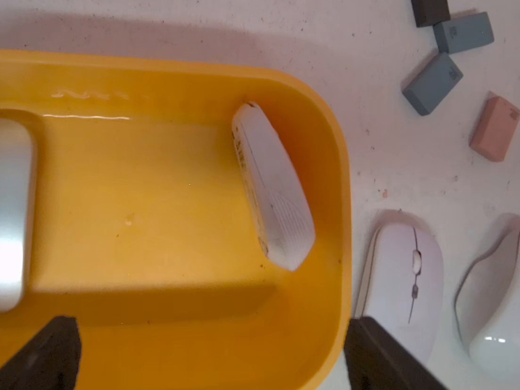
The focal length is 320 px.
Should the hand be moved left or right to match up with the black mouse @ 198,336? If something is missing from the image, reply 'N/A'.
N/A
Is the white mouse @ 273,186 positioned less than 4 cm from the arm's fingertips? If something is missing from the image, reply 'N/A'.
no
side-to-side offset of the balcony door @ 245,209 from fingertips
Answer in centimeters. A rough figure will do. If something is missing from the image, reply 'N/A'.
N/A
